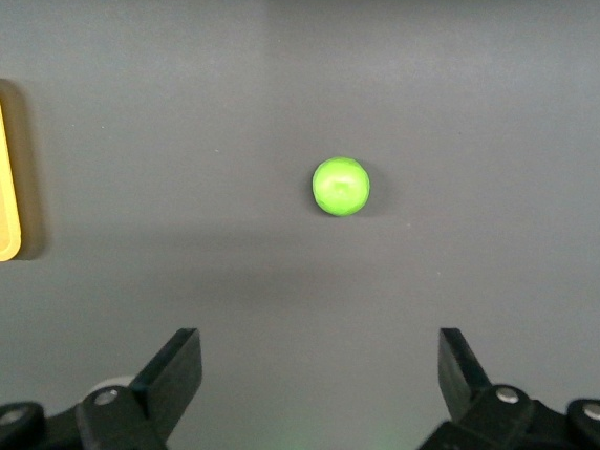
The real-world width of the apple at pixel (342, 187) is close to 0.08 m.
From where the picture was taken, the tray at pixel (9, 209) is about 0.58 m away.
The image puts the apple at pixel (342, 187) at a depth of 0.51 m.
